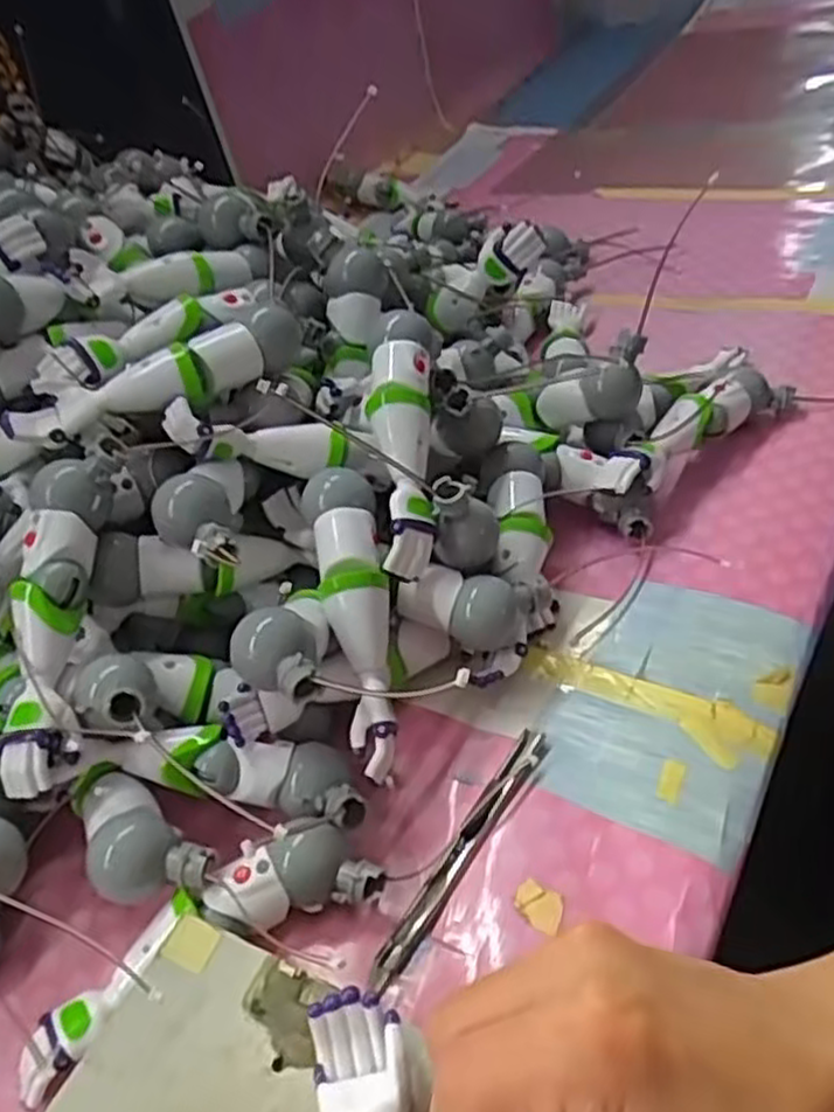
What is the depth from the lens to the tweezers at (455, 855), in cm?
38.0
